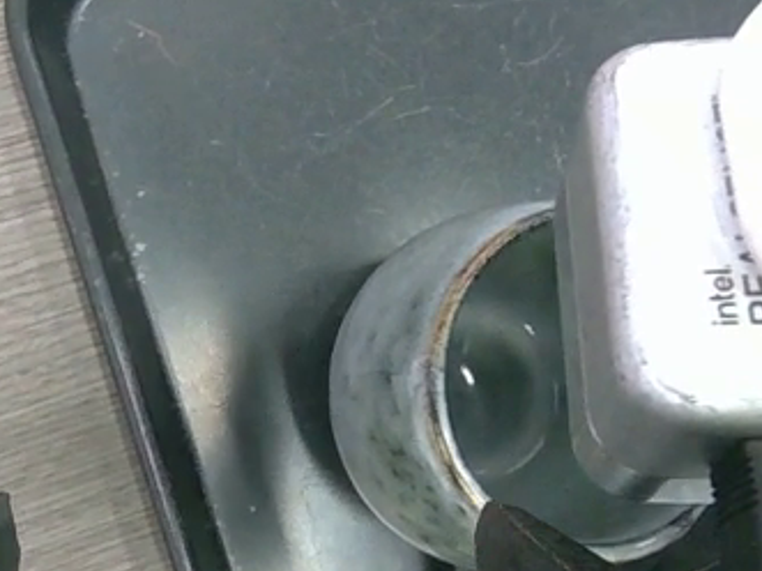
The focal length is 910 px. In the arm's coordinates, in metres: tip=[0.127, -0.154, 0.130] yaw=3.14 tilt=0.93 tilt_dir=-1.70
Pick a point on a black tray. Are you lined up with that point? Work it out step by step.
Black tray: pixel (54, 116)
Going straight down, the gripper lands at: (185, 488)
Offset right in the image ≈ -0.037 m
Offset up in the image ≈ 0.101 m
Image right, in the arm's axes = (cos(yaw), sin(yaw)) = (cos(3.14), sin(3.14)) = (-1.000, 0.002)
Image up, in the arm's axes = (-sin(yaw), cos(yaw)) = (-0.002, -1.000)
Move = offset right × image right + offset up × image up = -0.037 × (-1.000, 0.002) + 0.101 × (-0.002, -1.000) = (0.037, -0.101) m
Target = tip + move = (0.127, -0.154) + (0.037, -0.101) = (0.164, -0.255) m
Distance to move = √(0.037² + (-0.101)²) = 0.108 m
Lined up (within 0.02 m)? 0.108 ≥ 0.02, so no
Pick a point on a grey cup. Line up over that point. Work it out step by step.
Grey cup: pixel (406, 415)
Going straight down, the gripper lands at: (185, 488)
Offset right in the image ≈ 0.043 m
Offset up in the image ≈ 0.019 m
Image right, in the arm's axes = (cos(yaw), sin(yaw)) = (cos(3.14), sin(3.14)) = (-1.000, 0.002)
Image up, in the arm's axes = (-sin(yaw), cos(yaw)) = (-0.002, -1.000)
Move = offset right × image right + offset up × image up = 0.043 × (-1.000, 0.002) + 0.019 × (-0.002, -1.000) = (-0.043, -0.019) m
Target = tip + move = (0.127, -0.154) + (-0.043, -0.019) = (0.084, -0.173) m
Distance to move = √((-0.043)² + (-0.019)²) = 0.047 m
Lined up already (within 0.02 m)? 0.047 ≥ 0.02, so no
